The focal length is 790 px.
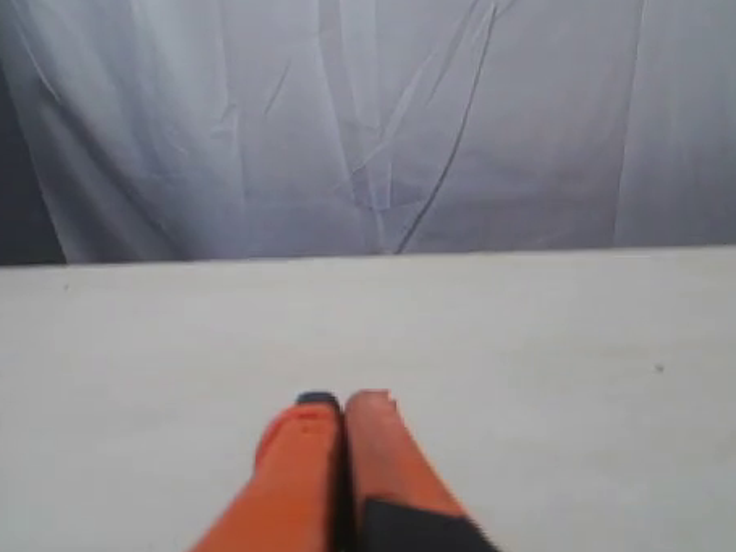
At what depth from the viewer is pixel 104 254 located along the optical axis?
0.944 metres

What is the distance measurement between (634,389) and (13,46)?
2.251 feet

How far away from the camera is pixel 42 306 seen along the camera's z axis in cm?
62.5

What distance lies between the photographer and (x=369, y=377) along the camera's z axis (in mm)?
541

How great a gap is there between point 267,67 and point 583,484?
0.511 m

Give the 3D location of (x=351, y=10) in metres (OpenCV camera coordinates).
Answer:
(-0.016, -0.256, 0.758)

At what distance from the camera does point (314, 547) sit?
7.7 cm

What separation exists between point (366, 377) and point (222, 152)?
1.233ft

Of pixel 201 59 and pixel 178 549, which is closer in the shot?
pixel 178 549

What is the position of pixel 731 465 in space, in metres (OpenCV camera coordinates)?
(0.204, 0.106, 0.467)

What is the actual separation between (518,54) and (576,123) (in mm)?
97

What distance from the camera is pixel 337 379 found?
539 mm

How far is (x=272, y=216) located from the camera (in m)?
0.857

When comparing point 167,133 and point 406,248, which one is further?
point 406,248

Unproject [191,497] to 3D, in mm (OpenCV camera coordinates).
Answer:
(-95, 119, 434)

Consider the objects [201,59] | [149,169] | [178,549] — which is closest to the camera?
[178,549]

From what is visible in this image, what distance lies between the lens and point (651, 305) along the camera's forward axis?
645mm

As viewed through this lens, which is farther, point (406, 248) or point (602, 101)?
point (406, 248)

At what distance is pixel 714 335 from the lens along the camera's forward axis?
60.3cm

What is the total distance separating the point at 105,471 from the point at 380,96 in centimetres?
48.1

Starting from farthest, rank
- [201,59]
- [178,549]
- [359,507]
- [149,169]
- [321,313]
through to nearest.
[149,169], [201,59], [321,313], [178,549], [359,507]

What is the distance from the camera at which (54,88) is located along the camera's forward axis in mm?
824

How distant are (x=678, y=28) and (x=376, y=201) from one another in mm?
342
